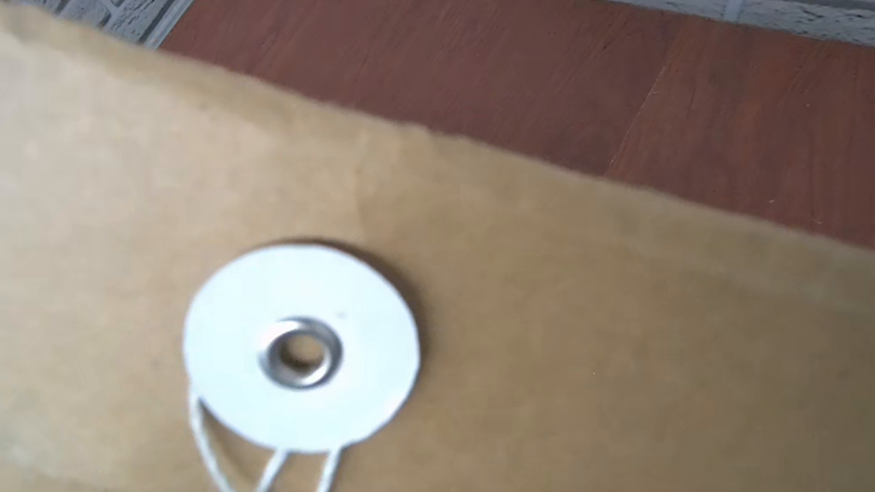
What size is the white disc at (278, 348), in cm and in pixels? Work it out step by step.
Real span ≈ 2.5 cm
Edges: (184, 348), (419, 348)
Apparent span = 419 − 184 = 235 px
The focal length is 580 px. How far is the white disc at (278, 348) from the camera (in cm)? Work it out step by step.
Depth = focal length × real span ÷ apparent span = 580 × 2.5 ÷ 235 = 6.2 cm
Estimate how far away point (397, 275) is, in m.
0.06
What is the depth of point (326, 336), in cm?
6.0
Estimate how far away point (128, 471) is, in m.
0.07
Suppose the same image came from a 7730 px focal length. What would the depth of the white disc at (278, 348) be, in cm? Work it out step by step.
Depth = focal length × real span ÷ apparent span = 7730 × 2.5 ÷ 235 = 82.2 cm
